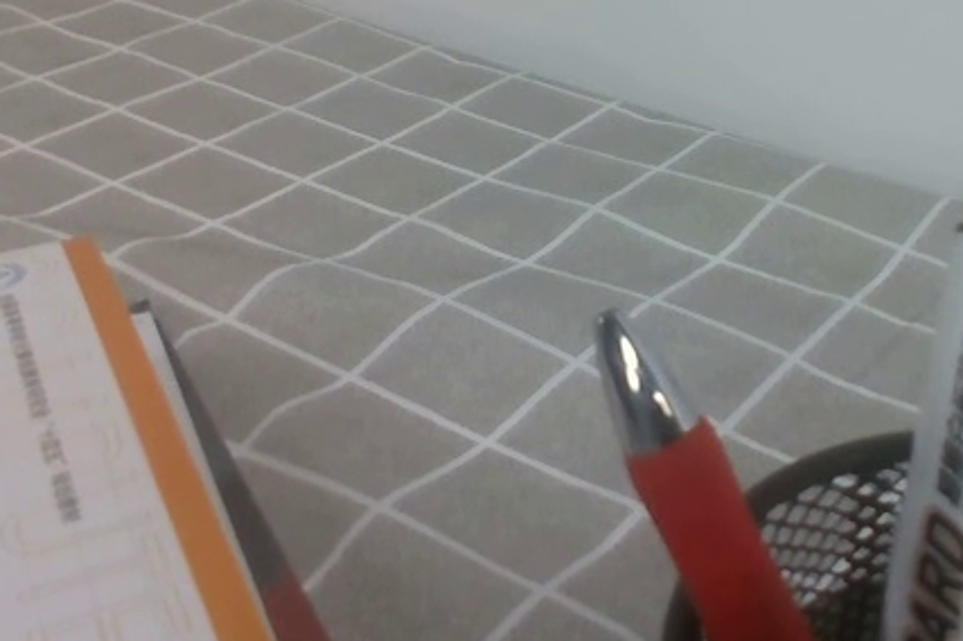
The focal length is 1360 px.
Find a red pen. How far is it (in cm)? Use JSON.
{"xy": [761, 639], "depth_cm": 16.4}
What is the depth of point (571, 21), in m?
0.556
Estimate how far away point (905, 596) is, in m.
0.179
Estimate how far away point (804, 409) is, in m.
0.374
